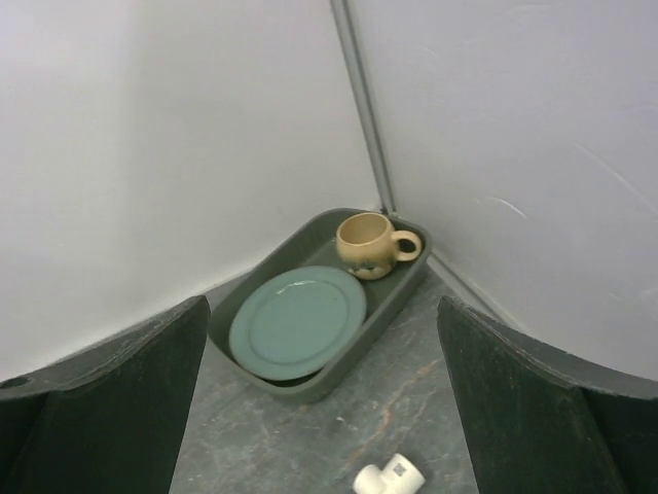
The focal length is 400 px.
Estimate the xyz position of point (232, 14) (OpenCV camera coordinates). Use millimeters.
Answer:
(-143, -352, 602)

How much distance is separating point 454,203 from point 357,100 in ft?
0.905

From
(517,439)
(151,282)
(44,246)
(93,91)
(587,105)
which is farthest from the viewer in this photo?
(151,282)

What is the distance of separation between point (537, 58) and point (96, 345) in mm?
843

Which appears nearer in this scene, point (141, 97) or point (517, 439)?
point (517, 439)

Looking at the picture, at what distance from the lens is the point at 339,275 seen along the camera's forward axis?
0.659 meters

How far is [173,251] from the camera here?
76.3 centimetres

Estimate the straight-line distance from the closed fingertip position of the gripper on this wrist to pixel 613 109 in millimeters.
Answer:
282

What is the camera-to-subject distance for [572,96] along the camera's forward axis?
0.319 meters

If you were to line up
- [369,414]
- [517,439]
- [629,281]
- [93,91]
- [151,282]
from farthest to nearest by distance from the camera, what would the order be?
[151,282], [93,91], [369,414], [629,281], [517,439]

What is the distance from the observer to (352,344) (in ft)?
1.675

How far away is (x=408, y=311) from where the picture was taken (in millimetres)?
604

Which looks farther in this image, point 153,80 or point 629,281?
point 153,80

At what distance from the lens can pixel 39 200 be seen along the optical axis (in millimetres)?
642

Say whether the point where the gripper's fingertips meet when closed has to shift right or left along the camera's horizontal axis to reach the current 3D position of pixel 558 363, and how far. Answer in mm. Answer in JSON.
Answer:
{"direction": "right", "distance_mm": 50}

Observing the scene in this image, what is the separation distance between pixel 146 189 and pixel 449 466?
614mm

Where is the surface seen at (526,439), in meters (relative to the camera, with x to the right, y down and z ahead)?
(0.042, 0.040, 0.084)

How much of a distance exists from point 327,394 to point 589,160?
40.2cm

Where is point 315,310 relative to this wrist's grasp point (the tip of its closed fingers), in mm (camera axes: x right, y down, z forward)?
(-17, 76, 480)

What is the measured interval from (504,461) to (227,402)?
54.0cm

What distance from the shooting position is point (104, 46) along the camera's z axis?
1.871 ft

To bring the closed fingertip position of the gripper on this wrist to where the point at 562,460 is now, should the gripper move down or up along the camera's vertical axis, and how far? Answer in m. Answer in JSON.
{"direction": "down", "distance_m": 0.017}

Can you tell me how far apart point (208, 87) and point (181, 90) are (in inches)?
1.63

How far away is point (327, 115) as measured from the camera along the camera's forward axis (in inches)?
28.72

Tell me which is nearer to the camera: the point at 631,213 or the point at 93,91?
the point at 631,213

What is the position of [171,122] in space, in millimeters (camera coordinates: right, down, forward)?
(-253, -203, 649)

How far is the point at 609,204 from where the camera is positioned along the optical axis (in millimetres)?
331
